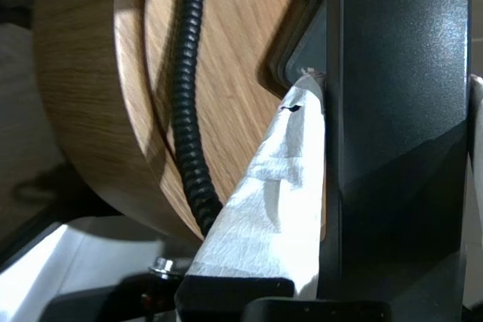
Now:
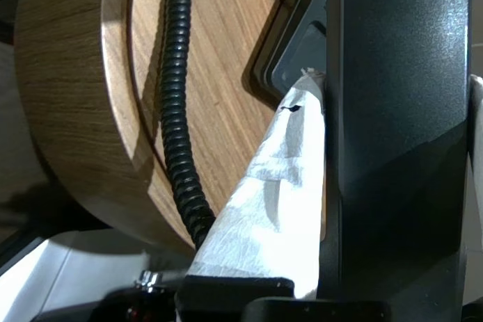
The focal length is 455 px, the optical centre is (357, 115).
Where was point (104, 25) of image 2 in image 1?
[118, 16]
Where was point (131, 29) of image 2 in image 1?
[145, 21]
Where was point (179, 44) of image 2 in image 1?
[190, 34]
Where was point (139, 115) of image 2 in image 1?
[152, 107]
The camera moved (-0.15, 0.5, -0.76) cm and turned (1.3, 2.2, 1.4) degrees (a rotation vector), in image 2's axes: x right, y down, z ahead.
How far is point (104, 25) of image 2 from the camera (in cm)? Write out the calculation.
In image 1: (118, 16)
Lens distortion: small
Corrected for the turn = (118, 16) rotated by (-1.3, -2.2, -1.4) degrees = (94, 31)
Parallax in x = 94 - 104 = -10 px
Pixels from centre = 94 - 357 = -263 px
Depth = (focal length * move right - pixels from centre * move ahead) / parallax = (455 * (-0.15) - (-263) * (-0.76)) / (-10) = (-68.25 - 199.88) / (-10) = -268.13 / (-10) = 26.8 cm
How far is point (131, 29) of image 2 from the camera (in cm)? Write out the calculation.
In image 1: (145, 21)
Lens distortion: small
Corrected for the turn = (145, 21) rotated by (-1.3, -2.2, -1.4) degrees = (122, 36)
Parallax in x = 122 - 131 = -9 px, too small to triangulate
Depth ~ 28.1 cm
